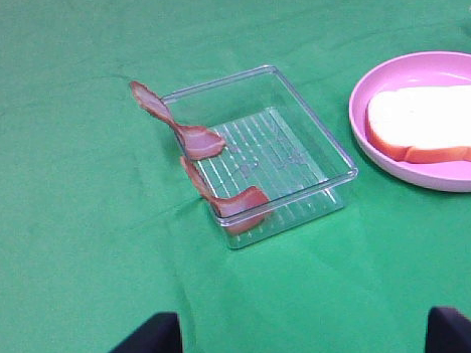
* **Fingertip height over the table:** 24 cm
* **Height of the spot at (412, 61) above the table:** 3 cm
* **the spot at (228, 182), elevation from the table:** 0 cm
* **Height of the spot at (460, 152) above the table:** 2 cm
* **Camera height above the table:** 36 cm
